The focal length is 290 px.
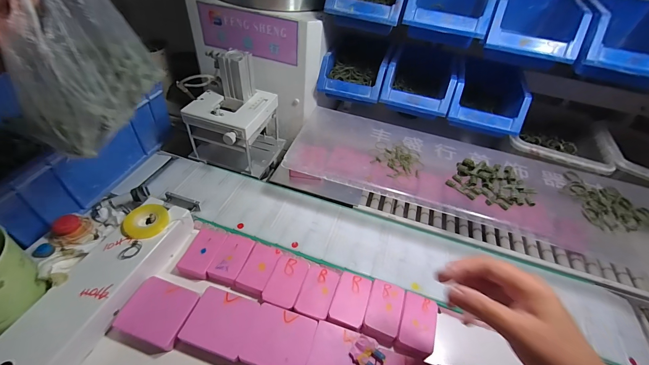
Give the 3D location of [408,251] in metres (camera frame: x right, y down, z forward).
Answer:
(0.136, 0.112, 0.466)

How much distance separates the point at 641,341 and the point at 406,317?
0.357 m

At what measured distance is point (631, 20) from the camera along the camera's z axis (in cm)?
49.0

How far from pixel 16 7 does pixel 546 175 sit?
0.670 meters

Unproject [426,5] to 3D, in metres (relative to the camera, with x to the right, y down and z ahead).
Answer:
(0.199, -0.346, 0.562)

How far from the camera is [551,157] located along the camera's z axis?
19.82 inches

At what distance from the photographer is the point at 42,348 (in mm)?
306

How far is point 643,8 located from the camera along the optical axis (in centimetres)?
47.5

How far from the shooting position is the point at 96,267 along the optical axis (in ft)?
1.206

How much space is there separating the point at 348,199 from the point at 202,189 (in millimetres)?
268

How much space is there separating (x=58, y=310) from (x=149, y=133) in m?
0.336

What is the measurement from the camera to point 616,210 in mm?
424

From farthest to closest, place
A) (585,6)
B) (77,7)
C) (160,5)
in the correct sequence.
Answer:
(160,5)
(585,6)
(77,7)

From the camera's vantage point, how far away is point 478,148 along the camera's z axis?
51.9 centimetres

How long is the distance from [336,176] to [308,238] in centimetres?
11.1

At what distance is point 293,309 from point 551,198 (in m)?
0.441

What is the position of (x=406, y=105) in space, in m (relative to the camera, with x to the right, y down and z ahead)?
(0.153, -0.144, 0.540)

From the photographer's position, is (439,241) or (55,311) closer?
(55,311)

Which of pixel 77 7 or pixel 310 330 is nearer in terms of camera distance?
pixel 77 7

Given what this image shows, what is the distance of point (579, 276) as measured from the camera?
47.2cm

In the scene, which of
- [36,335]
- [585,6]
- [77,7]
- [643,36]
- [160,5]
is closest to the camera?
[77,7]

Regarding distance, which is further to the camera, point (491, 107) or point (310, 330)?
point (491, 107)

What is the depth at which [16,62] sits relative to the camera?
0.230 metres
